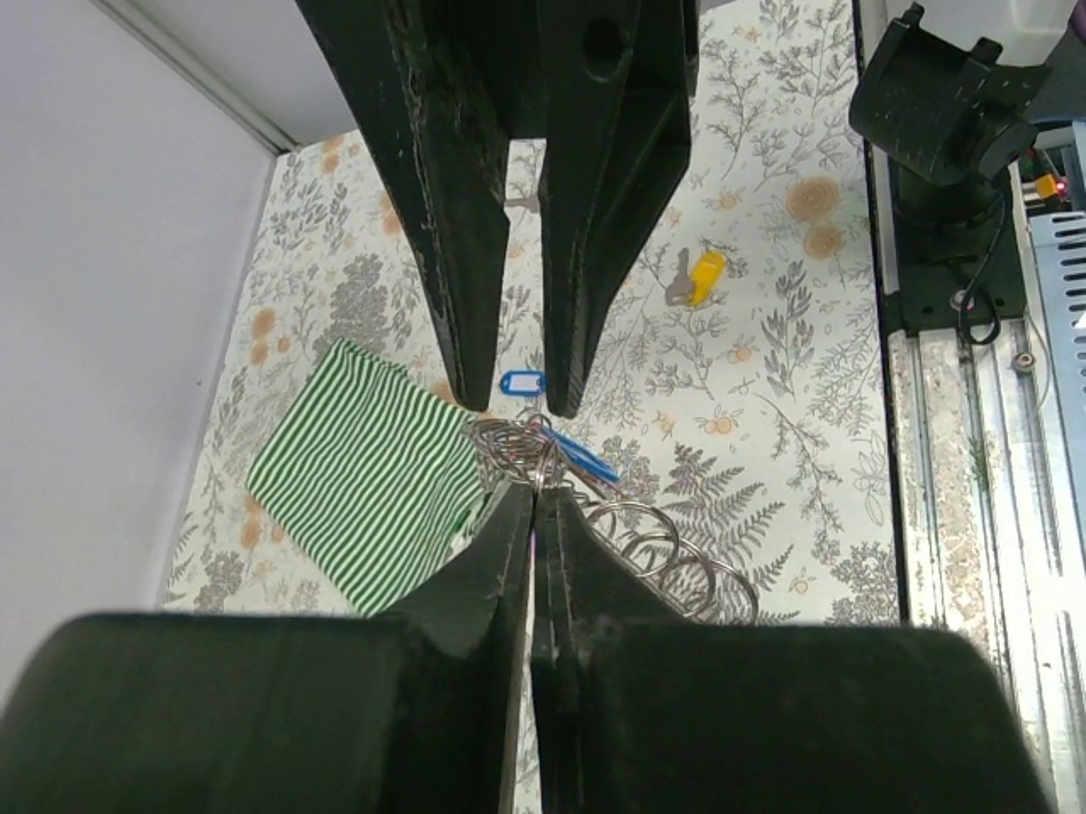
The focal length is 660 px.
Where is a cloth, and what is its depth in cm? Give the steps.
Location: (367, 475)
Opposite edges: (314, 561), (430, 393)
Size in the image = √((430 - 314)² + (561 - 393)²) = 204 px
True size ≈ 19.1 cm
Distance = focal length · true size / size in the image = 660 · 19.1 / 204 = 61.8 cm
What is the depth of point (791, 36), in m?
0.573
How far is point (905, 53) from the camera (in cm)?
35.8
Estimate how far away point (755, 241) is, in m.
0.525
